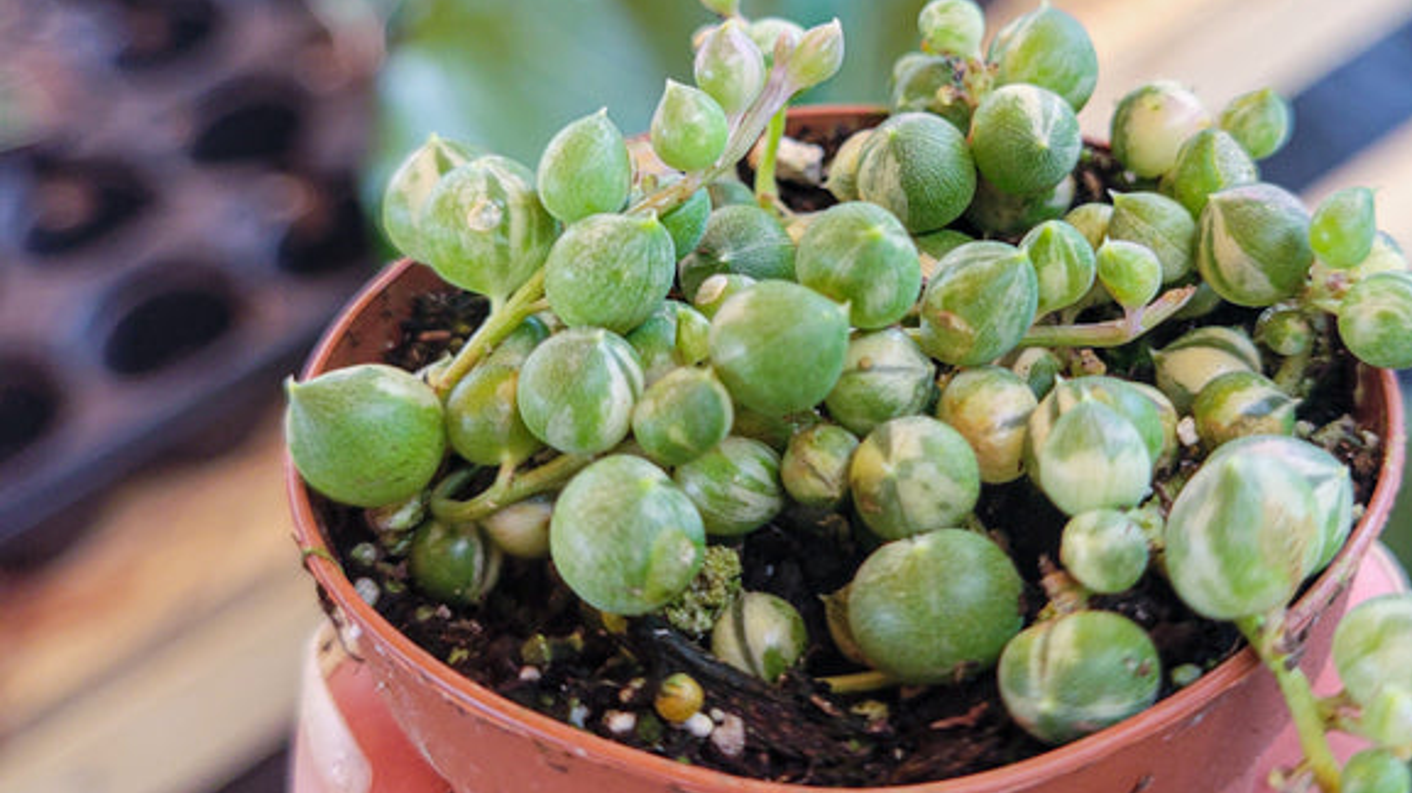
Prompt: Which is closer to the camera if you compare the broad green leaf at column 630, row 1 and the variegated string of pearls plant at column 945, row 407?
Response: the variegated string of pearls plant

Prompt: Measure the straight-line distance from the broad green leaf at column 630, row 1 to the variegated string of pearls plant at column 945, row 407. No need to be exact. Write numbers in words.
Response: twelve centimetres

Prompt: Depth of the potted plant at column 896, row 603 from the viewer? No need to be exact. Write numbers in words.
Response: twelve centimetres

